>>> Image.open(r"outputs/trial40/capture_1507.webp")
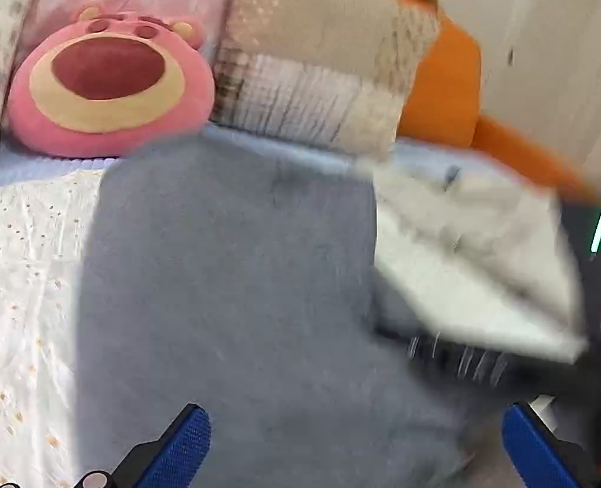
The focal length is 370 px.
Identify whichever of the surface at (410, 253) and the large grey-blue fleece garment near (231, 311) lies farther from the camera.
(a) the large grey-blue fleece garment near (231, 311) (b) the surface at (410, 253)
b
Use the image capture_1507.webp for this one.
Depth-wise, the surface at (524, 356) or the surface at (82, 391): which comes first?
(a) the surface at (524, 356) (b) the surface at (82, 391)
a
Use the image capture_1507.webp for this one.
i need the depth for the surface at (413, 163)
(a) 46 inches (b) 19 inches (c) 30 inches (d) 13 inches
c
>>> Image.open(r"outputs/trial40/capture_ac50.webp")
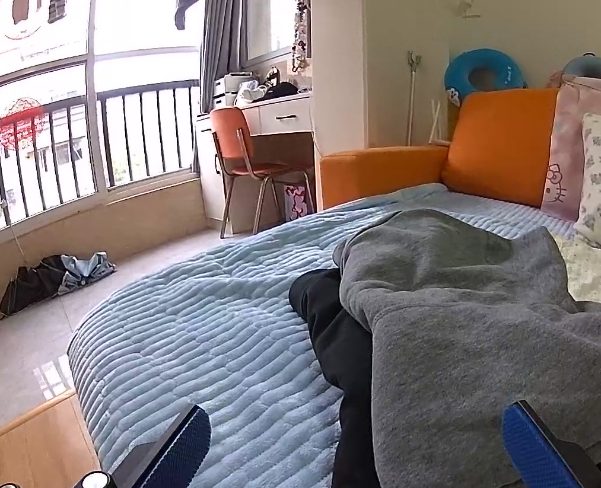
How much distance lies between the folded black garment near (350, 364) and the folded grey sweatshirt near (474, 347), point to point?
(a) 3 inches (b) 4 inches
b
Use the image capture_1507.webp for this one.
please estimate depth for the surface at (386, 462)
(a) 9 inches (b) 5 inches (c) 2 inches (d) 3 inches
b
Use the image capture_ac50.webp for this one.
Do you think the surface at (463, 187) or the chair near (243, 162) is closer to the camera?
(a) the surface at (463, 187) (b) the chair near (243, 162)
a
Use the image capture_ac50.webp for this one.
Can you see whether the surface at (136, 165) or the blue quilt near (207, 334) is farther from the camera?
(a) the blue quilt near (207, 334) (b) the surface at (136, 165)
b
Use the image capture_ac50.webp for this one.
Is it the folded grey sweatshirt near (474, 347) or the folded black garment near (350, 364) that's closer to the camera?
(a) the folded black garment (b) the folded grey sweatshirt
b
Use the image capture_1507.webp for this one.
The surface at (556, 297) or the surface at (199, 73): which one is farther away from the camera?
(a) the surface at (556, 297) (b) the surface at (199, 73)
b
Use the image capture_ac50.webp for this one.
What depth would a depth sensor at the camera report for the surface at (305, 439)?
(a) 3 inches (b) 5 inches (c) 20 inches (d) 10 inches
d
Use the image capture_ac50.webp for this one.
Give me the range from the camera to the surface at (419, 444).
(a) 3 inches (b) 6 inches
b
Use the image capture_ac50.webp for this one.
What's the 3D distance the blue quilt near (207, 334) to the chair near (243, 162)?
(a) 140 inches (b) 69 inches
b
